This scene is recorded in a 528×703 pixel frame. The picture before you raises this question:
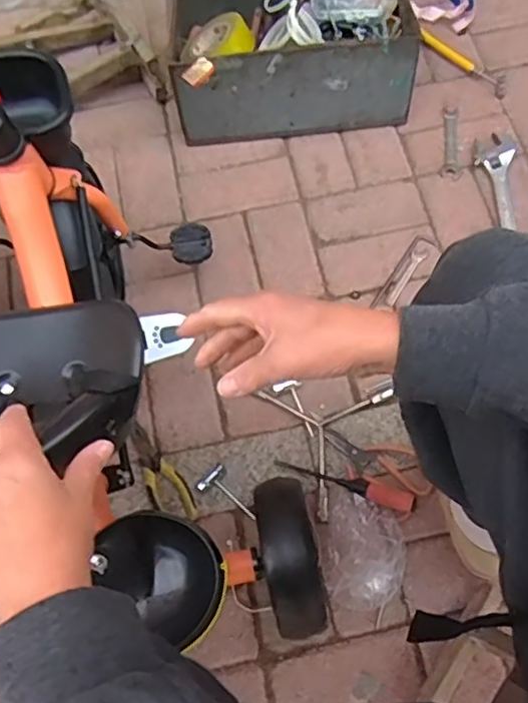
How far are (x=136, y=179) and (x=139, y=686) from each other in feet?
3.07

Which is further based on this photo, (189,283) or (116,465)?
(189,283)

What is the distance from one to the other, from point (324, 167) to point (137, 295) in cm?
38.8

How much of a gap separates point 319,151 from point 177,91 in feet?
0.84

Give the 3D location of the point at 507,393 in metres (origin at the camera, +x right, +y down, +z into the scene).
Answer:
(0.148, 0.025, 0.377)

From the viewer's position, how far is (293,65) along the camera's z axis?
99.7 centimetres

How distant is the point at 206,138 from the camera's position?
1115 mm

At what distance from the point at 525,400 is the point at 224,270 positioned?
2.298 feet

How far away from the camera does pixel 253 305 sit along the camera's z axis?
16.62 inches

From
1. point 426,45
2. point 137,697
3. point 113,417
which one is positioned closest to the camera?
point 137,697

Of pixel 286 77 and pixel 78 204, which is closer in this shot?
pixel 78 204

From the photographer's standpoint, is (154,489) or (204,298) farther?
(204,298)

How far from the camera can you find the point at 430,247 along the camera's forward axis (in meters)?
1.02

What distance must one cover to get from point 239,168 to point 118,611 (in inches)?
35.27

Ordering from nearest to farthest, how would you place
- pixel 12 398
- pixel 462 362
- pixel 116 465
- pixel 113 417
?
pixel 462 362 < pixel 113 417 < pixel 12 398 < pixel 116 465

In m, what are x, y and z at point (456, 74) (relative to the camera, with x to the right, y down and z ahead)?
(0.347, -0.495, 1.160)

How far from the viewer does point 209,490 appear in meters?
0.87

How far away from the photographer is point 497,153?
1.07 meters

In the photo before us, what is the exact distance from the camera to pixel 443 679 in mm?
747

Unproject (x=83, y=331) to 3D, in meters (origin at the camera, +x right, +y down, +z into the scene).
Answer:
(-0.185, -0.019, 0.657)

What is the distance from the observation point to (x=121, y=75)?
1140mm

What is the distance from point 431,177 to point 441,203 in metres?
0.05

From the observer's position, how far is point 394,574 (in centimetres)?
78.9
